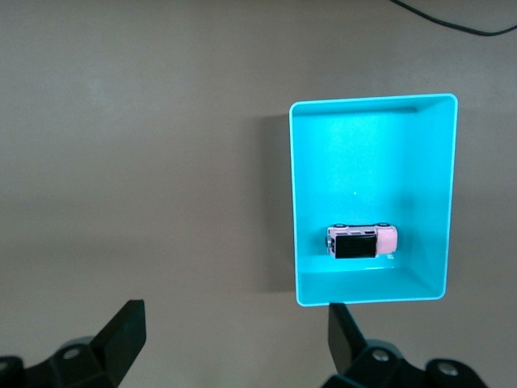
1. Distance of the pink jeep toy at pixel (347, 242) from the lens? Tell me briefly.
Maybe 532 mm.
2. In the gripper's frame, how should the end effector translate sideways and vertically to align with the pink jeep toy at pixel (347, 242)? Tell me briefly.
Move 163 mm to the right and 62 mm down.
